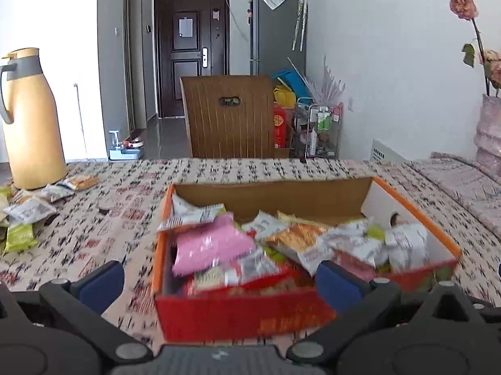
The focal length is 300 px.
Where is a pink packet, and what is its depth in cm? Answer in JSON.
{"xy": [214, 244], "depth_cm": 26.8}
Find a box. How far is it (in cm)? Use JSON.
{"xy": [200, 318], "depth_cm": 23.4}
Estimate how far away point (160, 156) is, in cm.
298.2
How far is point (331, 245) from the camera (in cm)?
30.2
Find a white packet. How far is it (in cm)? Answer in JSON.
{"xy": [407, 242], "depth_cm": 27.1}
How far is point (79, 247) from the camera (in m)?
0.39
